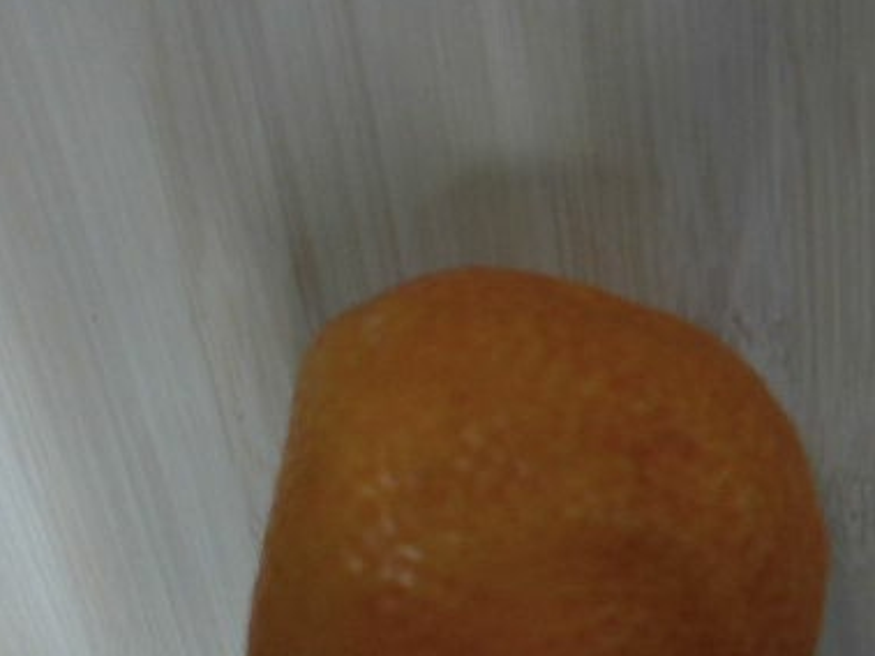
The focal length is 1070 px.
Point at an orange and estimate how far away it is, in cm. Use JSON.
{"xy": [541, 583], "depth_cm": 11.7}
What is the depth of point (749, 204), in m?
0.162
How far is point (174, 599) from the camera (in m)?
0.200
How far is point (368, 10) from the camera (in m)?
0.155
